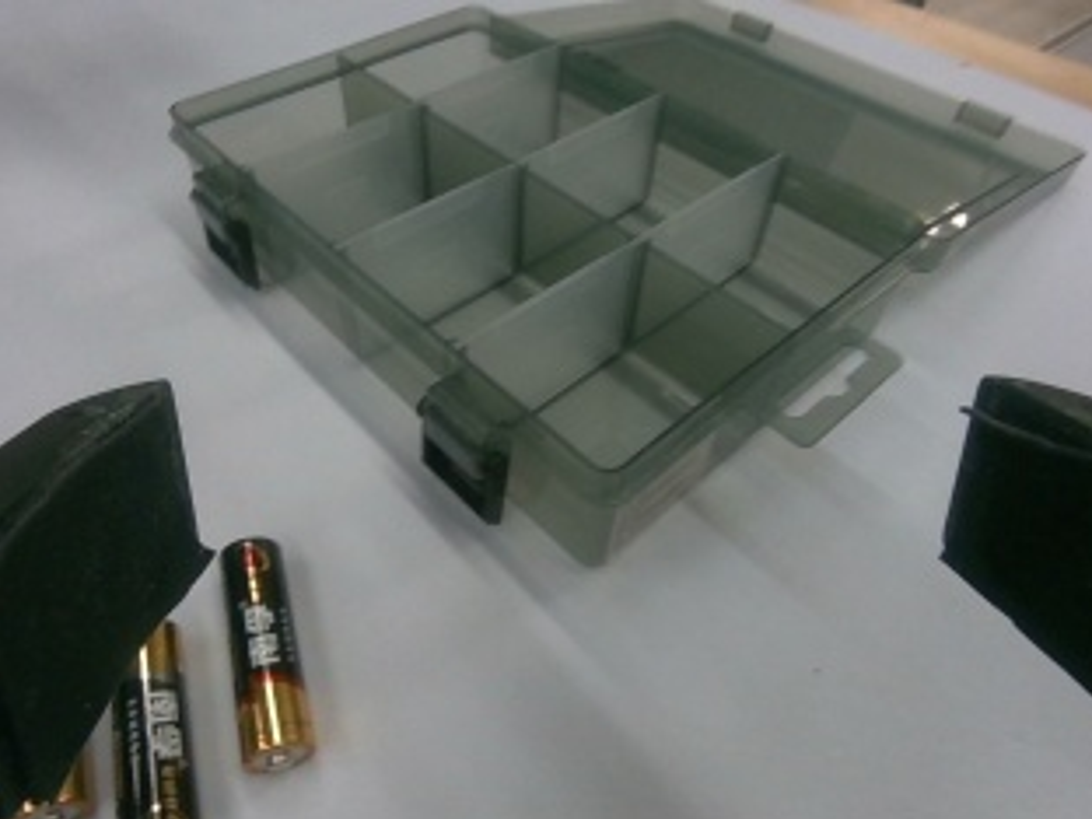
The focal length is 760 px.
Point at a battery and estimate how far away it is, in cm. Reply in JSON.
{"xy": [274, 719], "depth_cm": 15.0}
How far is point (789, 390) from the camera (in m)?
0.174
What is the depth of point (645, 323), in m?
0.217
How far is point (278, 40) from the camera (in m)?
0.370
